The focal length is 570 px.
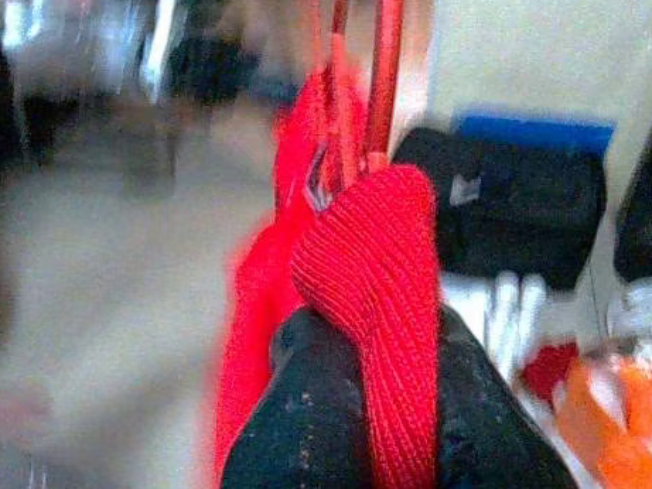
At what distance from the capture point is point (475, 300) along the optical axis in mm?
1154

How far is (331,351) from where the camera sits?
0.069 metres

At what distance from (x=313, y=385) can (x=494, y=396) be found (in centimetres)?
2.0

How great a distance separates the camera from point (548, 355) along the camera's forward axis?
1.052 meters

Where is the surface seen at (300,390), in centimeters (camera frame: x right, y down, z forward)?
(-0.3, 1.6, 6.2)

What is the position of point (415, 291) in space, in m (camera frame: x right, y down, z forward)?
(0.011, 0.006, 0.068)

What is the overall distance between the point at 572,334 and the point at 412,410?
46.79 inches

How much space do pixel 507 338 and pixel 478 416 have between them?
1080mm

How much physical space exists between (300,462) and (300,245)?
1.31 inches

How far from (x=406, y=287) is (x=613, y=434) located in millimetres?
788

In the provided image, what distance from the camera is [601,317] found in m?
1.163

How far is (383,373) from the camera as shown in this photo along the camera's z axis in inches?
2.48

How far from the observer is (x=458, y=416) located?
60mm

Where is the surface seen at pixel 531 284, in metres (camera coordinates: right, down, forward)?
(0.424, 0.084, 1.171)

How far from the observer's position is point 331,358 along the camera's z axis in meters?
0.067

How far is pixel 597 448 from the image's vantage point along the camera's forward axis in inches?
29.63

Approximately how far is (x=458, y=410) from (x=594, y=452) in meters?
0.829

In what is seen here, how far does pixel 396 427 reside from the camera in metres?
0.060
